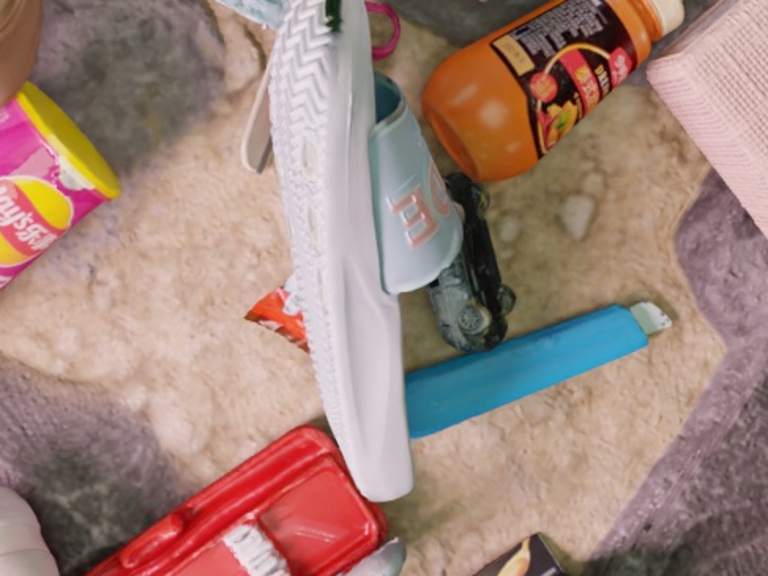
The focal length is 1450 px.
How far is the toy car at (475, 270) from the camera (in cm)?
71.6
